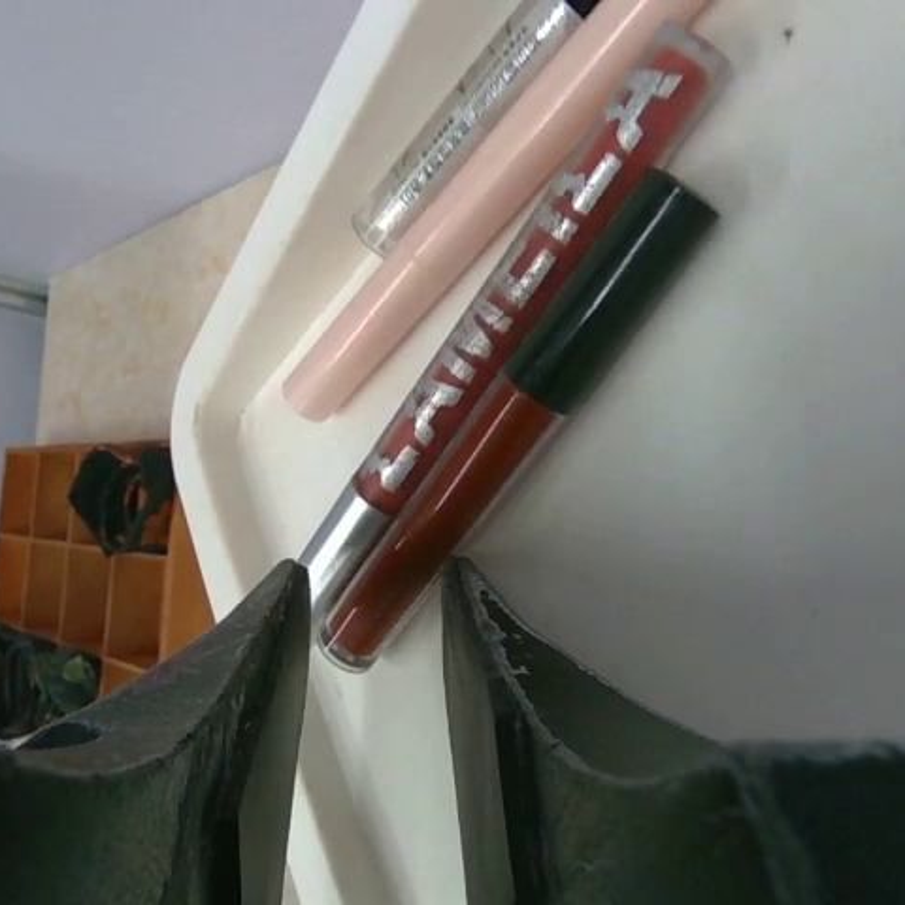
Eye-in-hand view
What's the forward offset of the long pale-pink pencil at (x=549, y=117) from the fingertips along the tool axis, in centimetres? Just the number.
Answer:
5.2
Does the end effector need a leftward or rightward shift to align with the dark red lip gloss tube at (x=655, y=234)?
Answer:
right
The dark red lip gloss tube at (x=655, y=234) — how far ahead of the fingertips along the approach axis, in centimetres? Just the number.
Answer:
2.3
Is the long pale-pink pencil left or right of the gripper, and by how much, in centimetres? Just the number. Use signs: + is right.
Answer:
+3.0
